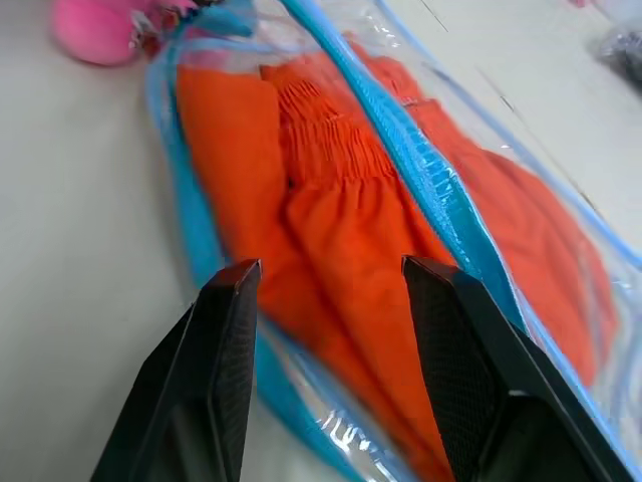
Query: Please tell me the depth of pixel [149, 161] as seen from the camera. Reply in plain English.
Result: The camera sees pixel [149, 161] at a depth of 159 millimeters.
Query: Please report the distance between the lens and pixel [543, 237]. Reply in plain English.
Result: As far as I can tell, pixel [543, 237] is 233 millimeters from the camera.
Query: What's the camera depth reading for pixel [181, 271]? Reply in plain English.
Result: The scene depth at pixel [181, 271] is 139 millimeters.
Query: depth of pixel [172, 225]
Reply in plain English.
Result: The distance from the camera to pixel [172, 225] is 147 millimeters.
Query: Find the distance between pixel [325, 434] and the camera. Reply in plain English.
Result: The camera sees pixel [325, 434] at a depth of 121 millimeters.
